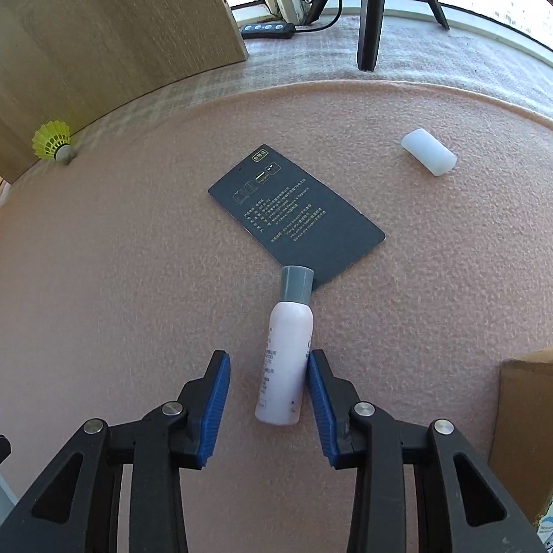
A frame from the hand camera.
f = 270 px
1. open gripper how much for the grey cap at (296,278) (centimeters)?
1.4 centimeters.
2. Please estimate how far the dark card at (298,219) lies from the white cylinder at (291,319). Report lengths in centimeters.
5.8 centimeters.
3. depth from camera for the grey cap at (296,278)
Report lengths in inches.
4.6 inches.
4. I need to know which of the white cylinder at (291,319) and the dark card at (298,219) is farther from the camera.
The dark card.
